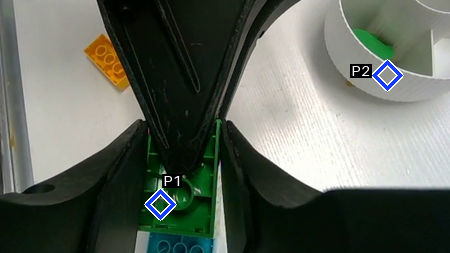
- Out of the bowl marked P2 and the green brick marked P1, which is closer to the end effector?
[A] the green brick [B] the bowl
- [A]
